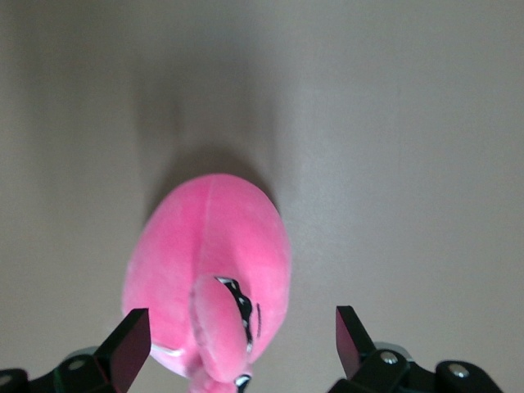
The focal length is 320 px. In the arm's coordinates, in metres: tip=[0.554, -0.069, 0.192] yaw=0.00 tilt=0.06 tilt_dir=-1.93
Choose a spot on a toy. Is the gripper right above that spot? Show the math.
Toy: pixel (210, 265)
Going straight down, the gripper lands at: (250, 259)
Offset right in the picture ≈ -0.028 m
Offset up in the picture ≈ 0.001 m
Picture right, in the arm's axes = (cos(yaw), sin(yaw)) = (cos(0.00), sin(0.00)) = (1.000, 0.000)
Picture up, in the arm's axes = (-sin(yaw), cos(yaw)) = (0.000, 1.000)
Move = offset right × picture right + offset up × picture up = -0.028 × (1.000, 0.000) + 0.001 × (0.000, 1.000) = (-0.028, 0.001) m
New position = tip + move = (0.554, -0.069) + (-0.028, 0.001) = (0.526, -0.068) m
Distance to move = √((-0.028)² + 0.001²) = 0.028 m
Lined up (within 0.02 m)? 0.028 ≥ 0.02, so no
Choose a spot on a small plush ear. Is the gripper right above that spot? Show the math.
Small plush ear: pixel (219, 331)
Going straight down, the gripper lands at: (250, 259)
Offset right in the picture ≈ -0.015 m
Offset up in the picture ≈ -0.020 m
Picture right, in the arm's axes = (cos(yaw), sin(yaw)) = (cos(0.00), sin(0.00)) = (1.000, 0.000)
Picture up, in the arm's axes = (-sin(yaw), cos(yaw)) = (0.000, 1.000)
Move = offset right × picture right + offset up × picture up = -0.015 × (1.000, 0.000) + (-0.020) × (0.000, 1.000) = (-0.015, -0.020) m
New position = tip + move = (0.554, -0.069) + (-0.015, -0.020) = (0.539, -0.089) m
Distance to move = √((-0.015)² + (-0.020)²) = 0.025 m
Lined up (within 0.02 m)? 0.025 ≥ 0.02, so no
